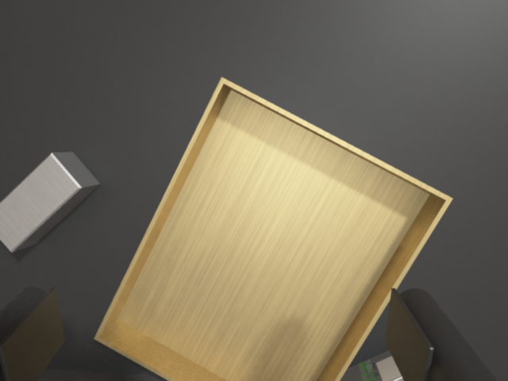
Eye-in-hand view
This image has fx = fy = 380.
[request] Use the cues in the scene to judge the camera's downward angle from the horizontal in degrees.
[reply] 81
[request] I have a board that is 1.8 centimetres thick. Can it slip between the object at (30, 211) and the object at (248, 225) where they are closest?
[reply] Yes.
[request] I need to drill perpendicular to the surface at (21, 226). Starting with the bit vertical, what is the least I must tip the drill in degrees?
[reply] 0
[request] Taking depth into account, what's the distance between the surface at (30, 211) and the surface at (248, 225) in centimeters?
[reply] 10.9
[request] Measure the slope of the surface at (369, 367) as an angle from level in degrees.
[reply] 90
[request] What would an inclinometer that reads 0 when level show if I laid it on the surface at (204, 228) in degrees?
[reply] 0
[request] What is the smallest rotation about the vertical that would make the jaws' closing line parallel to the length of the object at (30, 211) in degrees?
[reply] 41
